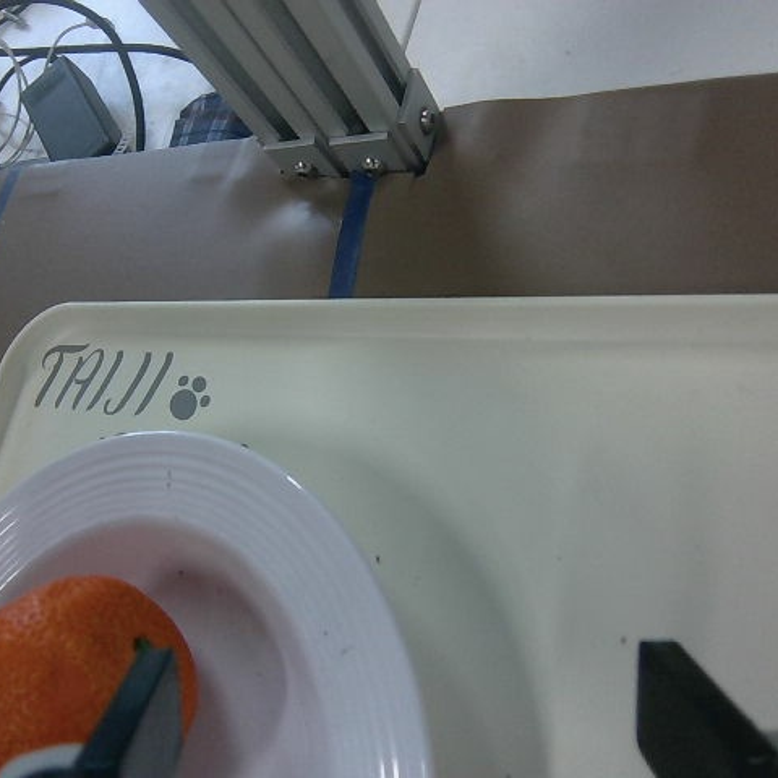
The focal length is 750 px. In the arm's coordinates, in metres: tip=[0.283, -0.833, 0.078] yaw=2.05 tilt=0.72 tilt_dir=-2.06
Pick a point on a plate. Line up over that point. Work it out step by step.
Plate: pixel (312, 551)
Where the gripper would land: (494, 690)
Error right in the picture ≈ -0.043 m
Error up in the picture ≈ 0.038 m
Picture right, in the arm's axes = (cos(yaw), sin(yaw)) = (cos(2.05), sin(2.05)) = (-0.461, 0.887)
Picture up, in the arm's axes = (-sin(yaw), cos(yaw)) = (-0.887, -0.461)
Move = error right × picture right + error up × picture up = -0.043 × (-0.461, 0.887) + 0.038 × (-0.887, -0.461) = (-0.014, -0.056) m
Goal = tip + move = (0.283, -0.833) + (-0.014, -0.056) = (0.269, -0.889) m
Length of the move = √((-0.014)² + (-0.056)²) = 0.058 m
Lined up to begin with (within 0.02 m)? 0.058 ≥ 0.02, so no
